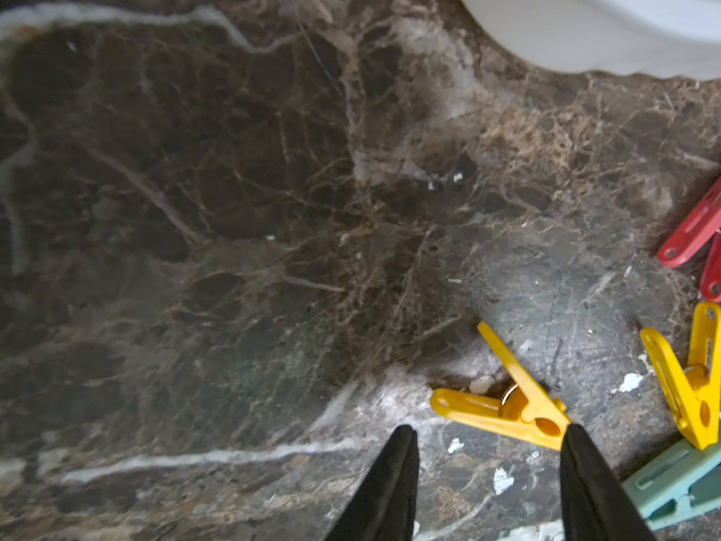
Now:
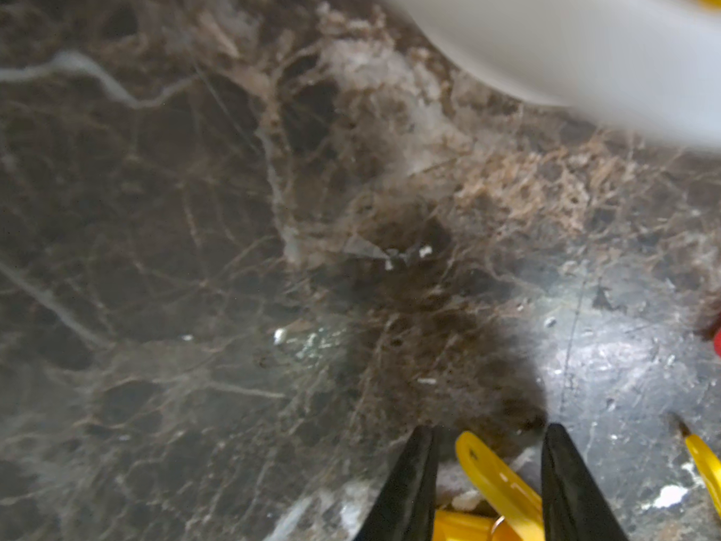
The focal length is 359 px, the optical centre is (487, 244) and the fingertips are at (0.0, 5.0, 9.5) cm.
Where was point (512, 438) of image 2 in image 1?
[517, 330]
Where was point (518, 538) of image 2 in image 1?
[525, 399]
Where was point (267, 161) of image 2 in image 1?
[346, 100]
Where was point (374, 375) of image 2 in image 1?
[415, 274]
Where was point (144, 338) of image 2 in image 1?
[235, 237]
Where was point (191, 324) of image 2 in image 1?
[275, 226]
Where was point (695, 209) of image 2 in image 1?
[642, 157]
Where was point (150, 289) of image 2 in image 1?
[245, 196]
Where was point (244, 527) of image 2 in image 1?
[299, 408]
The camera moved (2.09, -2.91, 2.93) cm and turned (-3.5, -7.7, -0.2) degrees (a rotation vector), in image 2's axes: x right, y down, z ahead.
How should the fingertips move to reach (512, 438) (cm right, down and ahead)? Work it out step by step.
In image 1: (517, 330)
Lens distortion: small
Corrected for the turn = (517, 330) rotated by (3.5, 7.7, 0.2) degrees = (565, 309)
Disparity in y = 309 − 438 = -129 px
Pixels from centre = 309 − 244 = 65 px
Depth = (focal length × move down − pixels from centre × move ahead) ÷ disparity = (359 × (-2.91) − 65 × 2.93) ÷ (-129) = (-1044.69 − 190.45) ÷ (-129) = -1235.14 ÷ (-129) = 9.6 cm
Right of the camera ≈ 0.7 cm
Down from the camera ≈ 4.8 cm
From the fingertips = (right, down, depth) − fingertips = (0.7, 4.8, 9.6) − (0.0, 5.0, 9.5) = (0.7, -0.2, 0.1) cm
Is that point where the fingertips would close? yes
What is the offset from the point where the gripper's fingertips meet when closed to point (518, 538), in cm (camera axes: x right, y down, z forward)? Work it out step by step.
In image 1: (525, 399)
Lens distortion: small
Corrected for the turn = (525, 399) rotated by (3.5, 7.7, 0.2) degrees = (573, 377)
Disparity in y = 377 − 538 = -161 px
Pixels from centre = 377 − 244 = 133 px
Depth = (focal length × move down − pixels from centre × move ahead) ÷ disparity = (359 × (-2.91) − 133 × 2.93) ÷ (-161) = (-1044.69 − 389.69) ÷ (-161) = -1434.38 ÷ (-161) = 8.9 cm
Right of the camera ≈ 0.8 cm
Down from the camera ≈ 6.8 cm
From the fingertips = (right, down, depth) − fingertips = (0.8, 6.8, 8.9) − (0.0, 5.0, 9.5) = (0.8, 1.8, -0.6) cm
Is that point where the fingertips would close? maybe
